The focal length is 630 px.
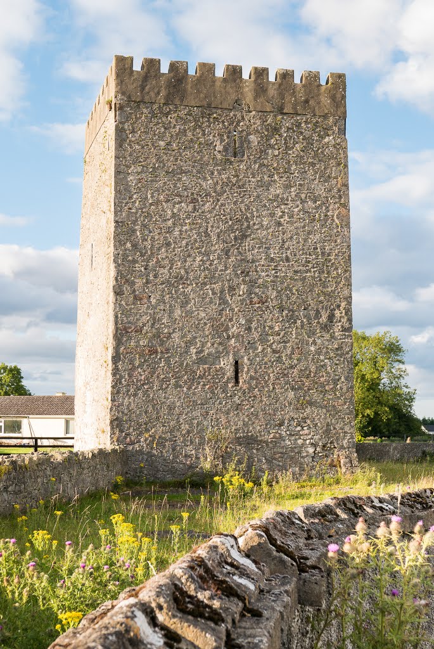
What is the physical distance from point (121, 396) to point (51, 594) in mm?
9024

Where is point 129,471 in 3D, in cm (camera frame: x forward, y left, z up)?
(1303, 180, -303)

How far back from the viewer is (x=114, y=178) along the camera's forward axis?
13703mm

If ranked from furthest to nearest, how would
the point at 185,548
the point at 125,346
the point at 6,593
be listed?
the point at 125,346
the point at 185,548
the point at 6,593

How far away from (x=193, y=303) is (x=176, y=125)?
3.99 meters

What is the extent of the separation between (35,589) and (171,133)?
37.0ft

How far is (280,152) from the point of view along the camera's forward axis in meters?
14.3

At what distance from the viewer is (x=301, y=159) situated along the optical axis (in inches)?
567

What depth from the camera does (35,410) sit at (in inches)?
1898

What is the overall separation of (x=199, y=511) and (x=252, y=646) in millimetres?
6942

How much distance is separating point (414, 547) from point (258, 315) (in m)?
10.8

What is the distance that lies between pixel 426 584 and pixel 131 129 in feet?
41.0

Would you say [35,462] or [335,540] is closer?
[335,540]

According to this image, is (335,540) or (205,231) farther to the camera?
(205,231)

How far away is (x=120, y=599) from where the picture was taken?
7.22ft

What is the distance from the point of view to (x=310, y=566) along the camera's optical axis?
2.88 m

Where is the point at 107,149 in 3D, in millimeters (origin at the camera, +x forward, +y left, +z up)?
(14508, 2512, 4000)

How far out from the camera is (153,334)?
527 inches

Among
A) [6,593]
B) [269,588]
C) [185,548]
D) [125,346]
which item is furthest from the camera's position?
[125,346]

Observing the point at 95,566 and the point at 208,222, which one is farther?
the point at 208,222

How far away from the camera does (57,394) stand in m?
54.0

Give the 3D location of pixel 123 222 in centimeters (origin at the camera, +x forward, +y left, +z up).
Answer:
(1360, 200, 220)

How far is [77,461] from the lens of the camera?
1041cm
